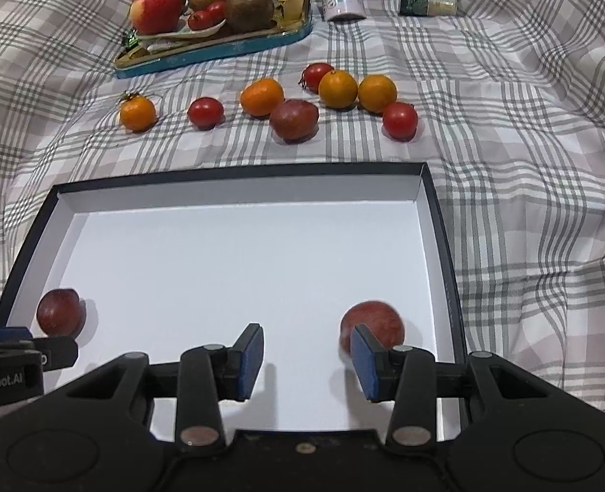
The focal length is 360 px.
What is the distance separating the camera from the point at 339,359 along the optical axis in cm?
21.9

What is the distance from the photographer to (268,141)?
331 millimetres

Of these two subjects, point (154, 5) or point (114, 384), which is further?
point (154, 5)

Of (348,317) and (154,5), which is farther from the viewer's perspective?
(154,5)

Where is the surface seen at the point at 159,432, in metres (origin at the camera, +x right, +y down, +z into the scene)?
(-0.087, 0.114, 0.188)

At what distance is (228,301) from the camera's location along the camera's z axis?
0.249 m

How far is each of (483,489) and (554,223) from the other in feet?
0.979

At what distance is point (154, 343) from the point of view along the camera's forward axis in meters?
0.234

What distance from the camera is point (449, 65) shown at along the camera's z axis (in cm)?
38.2

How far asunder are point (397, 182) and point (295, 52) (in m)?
0.269

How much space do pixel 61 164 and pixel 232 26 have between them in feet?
0.928

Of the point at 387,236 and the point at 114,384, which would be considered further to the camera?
the point at 387,236

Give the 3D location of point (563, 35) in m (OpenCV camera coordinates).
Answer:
(0.327, -0.266, 0.308)

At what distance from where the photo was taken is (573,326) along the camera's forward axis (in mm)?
262

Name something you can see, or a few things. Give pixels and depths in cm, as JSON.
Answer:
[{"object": "white floor", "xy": [220, 275], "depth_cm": 26.1}, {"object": "small dark jar", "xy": [427, 0], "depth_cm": 46.1}, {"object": "teal tray", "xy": [220, 46], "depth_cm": 43.3}]

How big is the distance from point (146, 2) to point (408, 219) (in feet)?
1.438

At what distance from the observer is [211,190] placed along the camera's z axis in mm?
284

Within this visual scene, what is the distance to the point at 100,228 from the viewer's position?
29.9cm
